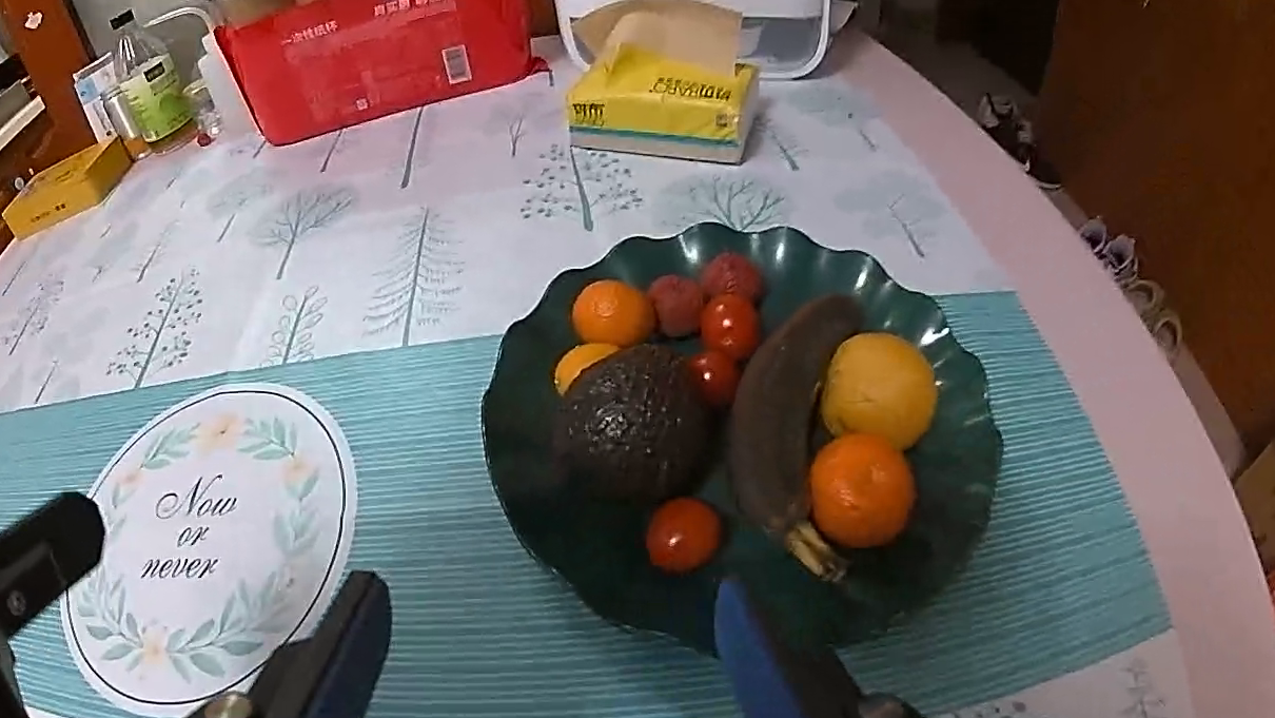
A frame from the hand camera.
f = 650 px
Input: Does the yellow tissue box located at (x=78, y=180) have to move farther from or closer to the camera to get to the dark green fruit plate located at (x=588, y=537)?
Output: closer
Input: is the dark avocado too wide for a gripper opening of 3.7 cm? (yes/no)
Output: yes
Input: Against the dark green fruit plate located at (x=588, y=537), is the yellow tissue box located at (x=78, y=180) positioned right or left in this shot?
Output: left
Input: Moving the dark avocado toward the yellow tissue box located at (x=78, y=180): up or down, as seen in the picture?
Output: up
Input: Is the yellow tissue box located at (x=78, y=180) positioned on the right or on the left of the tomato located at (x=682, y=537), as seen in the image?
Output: left
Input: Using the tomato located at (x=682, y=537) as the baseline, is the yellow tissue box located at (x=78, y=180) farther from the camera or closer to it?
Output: farther
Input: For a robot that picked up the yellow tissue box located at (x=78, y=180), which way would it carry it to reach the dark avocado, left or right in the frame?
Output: right
